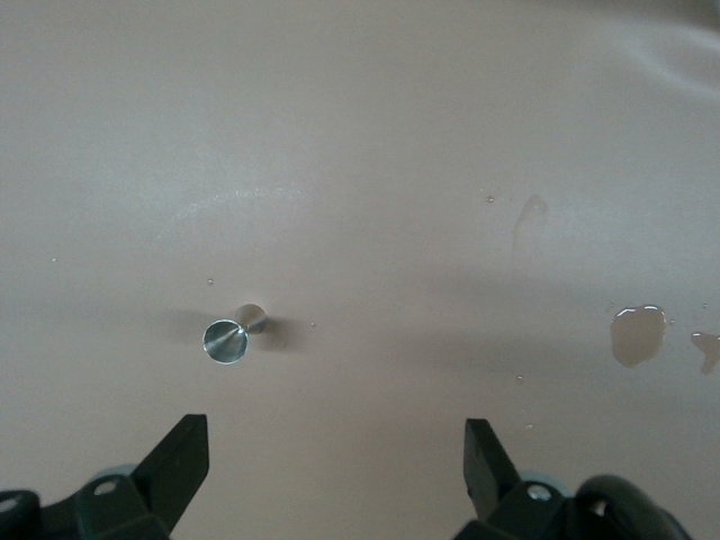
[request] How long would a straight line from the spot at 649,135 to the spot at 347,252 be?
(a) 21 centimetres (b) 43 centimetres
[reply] b
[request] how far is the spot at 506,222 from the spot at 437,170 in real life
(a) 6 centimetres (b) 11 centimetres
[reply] b
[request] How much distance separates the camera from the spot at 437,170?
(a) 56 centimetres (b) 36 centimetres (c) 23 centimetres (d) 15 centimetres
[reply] a
